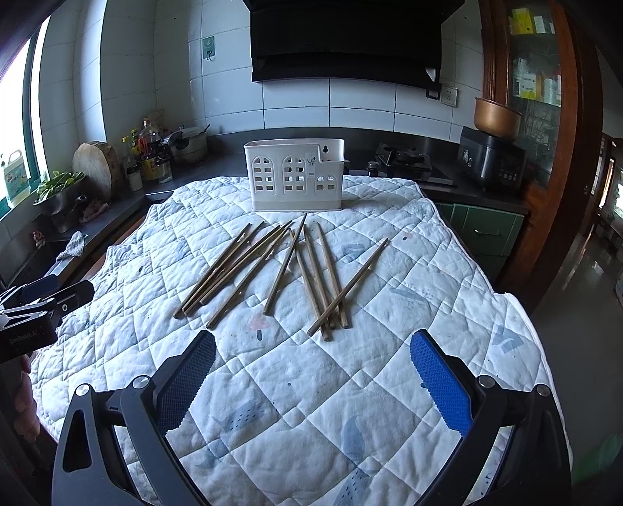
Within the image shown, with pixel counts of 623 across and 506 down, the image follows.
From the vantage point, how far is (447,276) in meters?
0.321

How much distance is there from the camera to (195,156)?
97.9cm

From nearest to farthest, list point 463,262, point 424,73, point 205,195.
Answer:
point 463,262 < point 205,195 < point 424,73

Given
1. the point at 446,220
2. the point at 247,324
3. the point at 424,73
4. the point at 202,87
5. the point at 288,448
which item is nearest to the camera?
the point at 288,448

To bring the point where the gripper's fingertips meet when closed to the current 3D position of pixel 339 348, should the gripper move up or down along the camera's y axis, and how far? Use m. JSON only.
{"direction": "down", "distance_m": 0.050}

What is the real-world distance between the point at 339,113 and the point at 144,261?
1073 millimetres

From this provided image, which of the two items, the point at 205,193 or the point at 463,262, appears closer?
the point at 463,262

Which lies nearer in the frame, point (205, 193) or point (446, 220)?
point (446, 220)

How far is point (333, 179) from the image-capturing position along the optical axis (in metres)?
0.449

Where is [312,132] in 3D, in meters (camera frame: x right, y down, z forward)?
(0.008, -0.654, 1.052)

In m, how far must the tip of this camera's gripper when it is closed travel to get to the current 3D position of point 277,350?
0.126

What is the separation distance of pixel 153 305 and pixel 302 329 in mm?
213

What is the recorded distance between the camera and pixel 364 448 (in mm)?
155

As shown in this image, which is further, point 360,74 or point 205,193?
point 360,74

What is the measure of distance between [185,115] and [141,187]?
0.520 m

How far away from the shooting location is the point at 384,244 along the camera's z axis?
38.7 cm

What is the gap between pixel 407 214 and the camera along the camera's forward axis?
47.6 cm

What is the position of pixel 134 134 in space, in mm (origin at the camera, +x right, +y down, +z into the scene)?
(-813, -603, 757)

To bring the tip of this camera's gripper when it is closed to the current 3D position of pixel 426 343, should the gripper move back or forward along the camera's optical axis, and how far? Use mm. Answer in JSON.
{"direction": "back", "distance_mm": 35}

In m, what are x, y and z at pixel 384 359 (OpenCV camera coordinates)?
(0.077, 0.097, 0.227)

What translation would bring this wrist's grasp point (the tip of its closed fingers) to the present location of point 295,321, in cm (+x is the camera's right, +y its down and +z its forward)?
(-1.8, 2.8, 14.0)

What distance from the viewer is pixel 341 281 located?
32.0 centimetres

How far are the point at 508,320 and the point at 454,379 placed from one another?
0.266m

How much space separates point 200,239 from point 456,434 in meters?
0.473

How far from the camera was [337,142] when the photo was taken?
0.449 meters

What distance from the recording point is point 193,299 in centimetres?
28.8

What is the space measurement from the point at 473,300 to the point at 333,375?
0.218 meters
